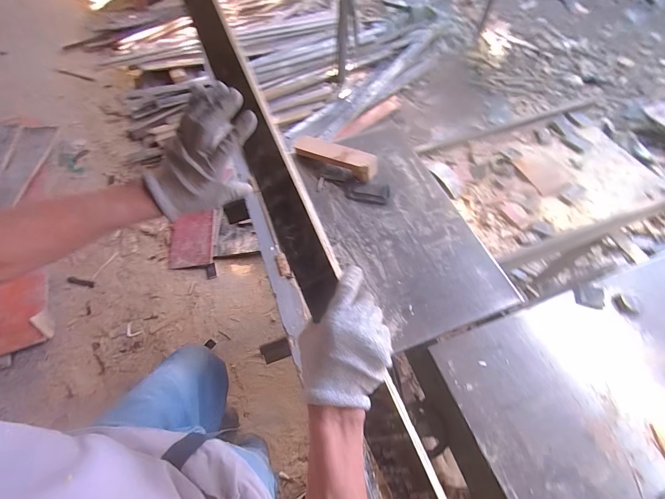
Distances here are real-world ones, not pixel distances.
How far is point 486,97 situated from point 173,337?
2546mm

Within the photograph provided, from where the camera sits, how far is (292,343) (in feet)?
2.33

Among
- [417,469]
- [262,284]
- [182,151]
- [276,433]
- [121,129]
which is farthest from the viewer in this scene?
[121,129]

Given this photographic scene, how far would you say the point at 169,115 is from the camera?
7.468 ft

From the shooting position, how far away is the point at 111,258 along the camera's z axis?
71.20 inches

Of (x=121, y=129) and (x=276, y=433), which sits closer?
(x=276, y=433)

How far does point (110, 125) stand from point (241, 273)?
1595 millimetres

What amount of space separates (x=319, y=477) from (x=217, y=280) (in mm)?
1570

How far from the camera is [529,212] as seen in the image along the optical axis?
40.30 inches

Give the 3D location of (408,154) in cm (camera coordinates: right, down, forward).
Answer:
(26.4, -33.1, 112.7)

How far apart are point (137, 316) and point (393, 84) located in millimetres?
2304

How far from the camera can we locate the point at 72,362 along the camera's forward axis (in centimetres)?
151.0

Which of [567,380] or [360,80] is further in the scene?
[360,80]

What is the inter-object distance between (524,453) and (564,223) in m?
0.70

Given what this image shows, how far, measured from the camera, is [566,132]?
1.21 m

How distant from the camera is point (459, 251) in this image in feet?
2.88

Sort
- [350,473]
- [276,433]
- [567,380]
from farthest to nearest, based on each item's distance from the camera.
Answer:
[276,433], [567,380], [350,473]

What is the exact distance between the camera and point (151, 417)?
1.885 feet

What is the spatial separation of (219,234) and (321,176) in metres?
1.01

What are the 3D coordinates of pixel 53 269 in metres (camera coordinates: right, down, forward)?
(-1.514, 0.110, 1.749)

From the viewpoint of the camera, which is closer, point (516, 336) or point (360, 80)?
point (516, 336)

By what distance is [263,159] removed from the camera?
0.45 m

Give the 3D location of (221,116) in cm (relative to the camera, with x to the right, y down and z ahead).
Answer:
(-13.8, -16.5, 40.0)
